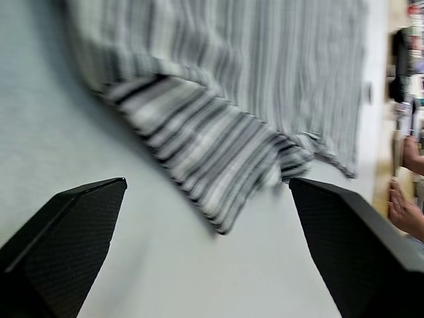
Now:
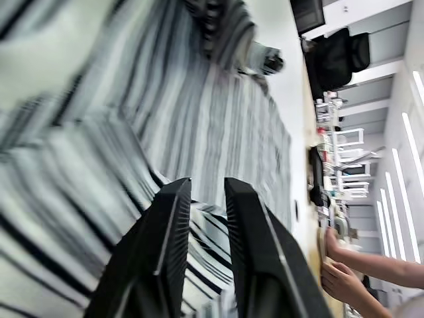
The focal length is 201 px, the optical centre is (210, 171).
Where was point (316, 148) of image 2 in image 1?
[402, 32]
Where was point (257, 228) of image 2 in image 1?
on the gripper
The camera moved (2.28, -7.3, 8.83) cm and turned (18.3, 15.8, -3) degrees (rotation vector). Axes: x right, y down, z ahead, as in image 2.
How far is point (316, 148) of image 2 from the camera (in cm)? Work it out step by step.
Match in image 1: (402, 32)
Lens distortion: too large to triangulate
Depth by eye ≈ 67.5 cm
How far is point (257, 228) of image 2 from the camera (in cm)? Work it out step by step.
Match in image 1: it moves with the camera, so can't triangulate
Depth by eye ≈ 6.2 cm
